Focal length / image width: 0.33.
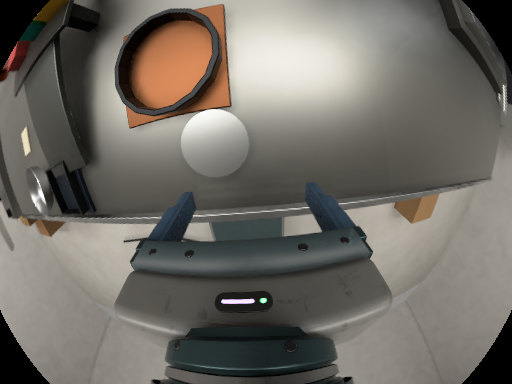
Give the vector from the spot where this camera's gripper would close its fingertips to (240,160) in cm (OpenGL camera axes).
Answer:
(-1.3, 4.5, -5.2)

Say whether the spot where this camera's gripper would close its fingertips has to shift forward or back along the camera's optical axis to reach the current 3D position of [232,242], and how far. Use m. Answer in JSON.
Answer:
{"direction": "back", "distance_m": 0.089}

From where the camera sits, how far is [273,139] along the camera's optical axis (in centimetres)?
21.3

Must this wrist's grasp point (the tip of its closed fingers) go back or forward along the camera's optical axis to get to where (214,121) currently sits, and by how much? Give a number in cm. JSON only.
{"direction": "forward", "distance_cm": 2.8}

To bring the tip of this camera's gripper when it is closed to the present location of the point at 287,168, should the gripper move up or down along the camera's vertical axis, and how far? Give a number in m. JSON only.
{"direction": "up", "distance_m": 0.037}

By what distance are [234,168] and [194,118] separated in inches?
3.30

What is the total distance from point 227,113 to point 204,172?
3.30 inches

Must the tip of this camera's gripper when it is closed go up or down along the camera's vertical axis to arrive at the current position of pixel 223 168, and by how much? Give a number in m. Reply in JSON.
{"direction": "up", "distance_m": 0.035}

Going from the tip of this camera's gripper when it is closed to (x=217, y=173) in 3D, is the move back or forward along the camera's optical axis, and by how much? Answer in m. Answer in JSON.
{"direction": "forward", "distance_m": 0.059}

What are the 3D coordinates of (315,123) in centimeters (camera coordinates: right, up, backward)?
(7.9, 9.1, -20.3)

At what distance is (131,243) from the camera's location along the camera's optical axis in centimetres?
133.8

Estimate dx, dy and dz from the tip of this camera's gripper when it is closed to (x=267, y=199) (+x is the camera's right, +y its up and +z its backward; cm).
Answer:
(2.4, -0.7, -8.9)

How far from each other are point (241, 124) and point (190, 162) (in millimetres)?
84

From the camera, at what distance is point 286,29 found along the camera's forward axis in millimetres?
143

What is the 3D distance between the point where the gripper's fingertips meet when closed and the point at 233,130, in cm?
8.9

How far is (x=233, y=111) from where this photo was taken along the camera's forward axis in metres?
0.194

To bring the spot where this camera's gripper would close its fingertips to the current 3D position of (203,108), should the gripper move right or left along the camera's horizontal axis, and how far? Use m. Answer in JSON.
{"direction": "left", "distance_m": 0.056}

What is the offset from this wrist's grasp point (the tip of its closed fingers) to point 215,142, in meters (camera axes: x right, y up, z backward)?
(-0.044, 0.066, -0.040)

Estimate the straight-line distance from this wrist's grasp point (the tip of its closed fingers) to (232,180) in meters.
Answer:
0.081

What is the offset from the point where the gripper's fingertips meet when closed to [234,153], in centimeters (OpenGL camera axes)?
(-2.1, 5.3, -4.8)
